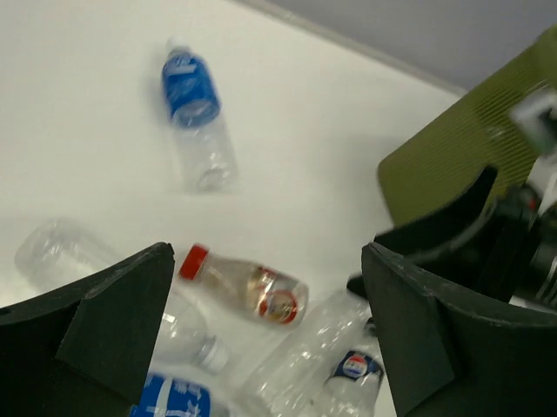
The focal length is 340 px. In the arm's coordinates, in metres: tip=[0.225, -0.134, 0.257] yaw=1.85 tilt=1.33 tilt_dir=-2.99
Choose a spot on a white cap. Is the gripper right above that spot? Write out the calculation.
White cap: at (215, 355)
Spot straight below the gripper: (158, 314)
Offset right in the image ≈ 0.052 m
Offset up in the image ≈ -0.041 m
Image right, in the arm's axes = (cos(yaw), sin(yaw)) = (cos(1.85), sin(1.85)) = (-0.276, 0.961)
Image up, in the arm's axes = (-sin(yaw), cos(yaw)) = (-0.961, -0.276)
Move = offset right × image right + offset up × image up = 0.052 × (-0.276, 0.961) + (-0.041) × (-0.961, -0.276) = (0.025, 0.061) m
Target = tip + move = (0.225, -0.134) + (0.025, 0.061) = (0.250, -0.073) m
Distance to move = √(0.025² + 0.061²) = 0.066 m
Lined up (within 0.02 m)? 0.066 ≥ 0.02, so no
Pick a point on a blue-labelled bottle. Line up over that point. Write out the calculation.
Blue-labelled bottle: at (205, 152)
Spot straight below the gripper: (158, 314)
Offset right in the image ≈ 0.033 m
Offset up in the image ≈ 0.212 m
Image right, in the arm's axes = (cos(yaw), sin(yaw)) = (cos(1.85), sin(1.85)) = (-0.276, 0.961)
Image up, in the arm's axes = (-sin(yaw), cos(yaw)) = (-0.961, -0.276)
Move = offset right × image right + offset up × image up = 0.033 × (-0.276, 0.961) + 0.212 × (-0.961, -0.276) = (-0.213, -0.027) m
Target = tip + move = (0.225, -0.134) + (-0.213, -0.027) = (0.012, -0.161) m
Distance to move = √((-0.213)² + (-0.027)²) = 0.215 m
Lined up to begin with (within 0.02 m)? 0.215 ≥ 0.02, so no
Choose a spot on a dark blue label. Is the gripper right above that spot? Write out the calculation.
Dark blue label: at (194, 104)
Spot straight below the gripper: (158, 314)
Offset right in the image ≈ 0.000 m
Offset up in the image ≈ 0.241 m
Image right, in the arm's axes = (cos(yaw), sin(yaw)) = (cos(1.85), sin(1.85)) = (-0.276, 0.961)
Image up, in the arm's axes = (-sin(yaw), cos(yaw)) = (-0.961, -0.276)
Move = offset right × image right + offset up × image up = 0.000 × (-0.276, 0.961) + 0.241 × (-0.961, -0.276) = (-0.232, -0.067) m
Target = tip + move = (0.225, -0.134) + (-0.232, -0.067) = (-0.007, -0.201) m
Distance to move = √((-0.232)² + (-0.067)²) = 0.241 m
Lined up (within 0.02 m)? 0.241 ≥ 0.02, so no
